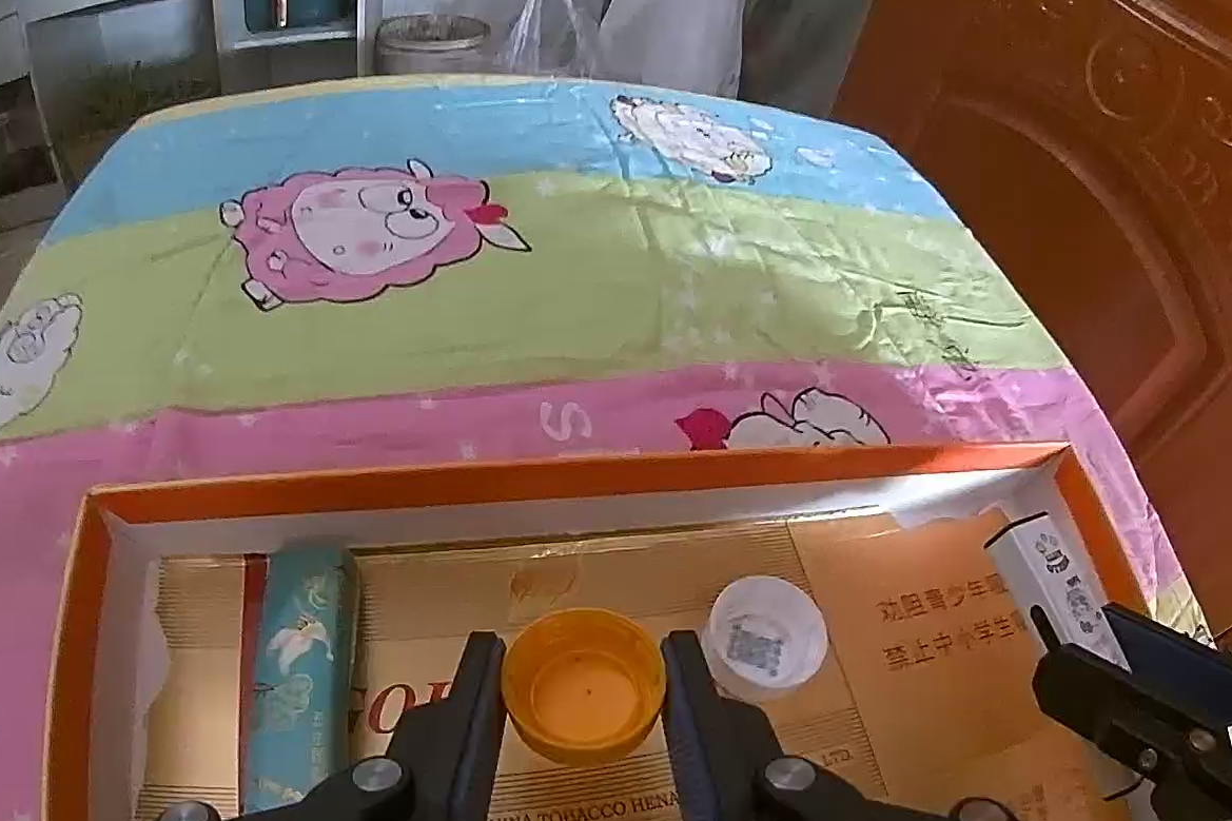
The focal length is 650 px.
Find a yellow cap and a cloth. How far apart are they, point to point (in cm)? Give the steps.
Yellow cap: pixel (586, 699), depth ≈ 12.0 cm
Cloth: pixel (549, 273), depth ≈ 23.5 cm
Gap across the image ≈ 12.1 cm
Depth gap = 23.5 − 12.0 = 11.5 cm
Total distance = √(gap across the image² + depth gap²) = √(12.1² + 11.5²) = 16.7 cm
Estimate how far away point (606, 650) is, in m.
0.124
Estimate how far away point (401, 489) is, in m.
0.141
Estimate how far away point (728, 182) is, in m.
0.304
